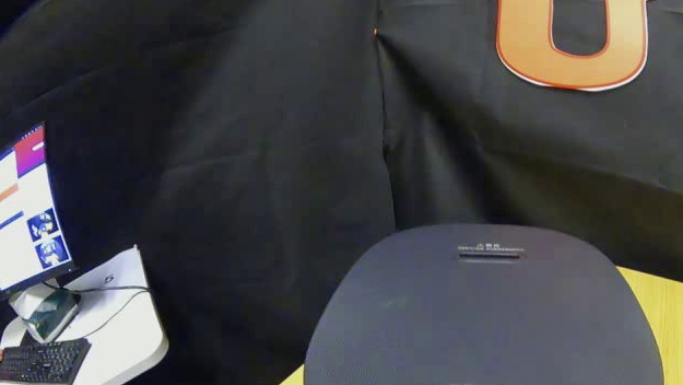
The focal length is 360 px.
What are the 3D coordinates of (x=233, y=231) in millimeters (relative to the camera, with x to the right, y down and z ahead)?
(-266, 91, 815)

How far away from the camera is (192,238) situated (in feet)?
2.638

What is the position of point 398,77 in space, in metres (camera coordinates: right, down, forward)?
(0.110, -0.307, 0.763)

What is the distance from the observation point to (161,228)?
0.784m

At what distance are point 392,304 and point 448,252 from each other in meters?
0.073

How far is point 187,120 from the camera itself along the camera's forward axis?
0.739 m

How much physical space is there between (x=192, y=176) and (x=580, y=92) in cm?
79.9

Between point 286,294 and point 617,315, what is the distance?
2.689ft

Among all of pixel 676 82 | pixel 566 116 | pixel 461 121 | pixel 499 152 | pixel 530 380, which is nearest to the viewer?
pixel 530 380

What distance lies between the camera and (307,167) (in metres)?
0.810

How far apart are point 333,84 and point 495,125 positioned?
0.381 m

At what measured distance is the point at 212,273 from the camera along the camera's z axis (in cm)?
83.0

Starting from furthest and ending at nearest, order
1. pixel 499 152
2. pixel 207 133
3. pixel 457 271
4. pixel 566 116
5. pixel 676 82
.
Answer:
pixel 207 133 > pixel 499 152 > pixel 566 116 > pixel 676 82 > pixel 457 271

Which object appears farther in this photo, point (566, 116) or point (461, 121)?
point (461, 121)

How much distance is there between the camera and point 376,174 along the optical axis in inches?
32.98

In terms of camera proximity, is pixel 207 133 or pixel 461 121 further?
pixel 207 133

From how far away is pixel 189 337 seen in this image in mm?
853

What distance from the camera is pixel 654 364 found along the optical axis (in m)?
0.102

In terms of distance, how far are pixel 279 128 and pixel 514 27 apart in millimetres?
535

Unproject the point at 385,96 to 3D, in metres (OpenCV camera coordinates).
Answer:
(0.088, -0.260, 0.797)

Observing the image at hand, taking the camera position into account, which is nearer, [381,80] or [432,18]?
[432,18]

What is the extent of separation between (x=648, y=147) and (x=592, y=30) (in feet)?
0.827

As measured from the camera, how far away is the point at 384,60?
771mm
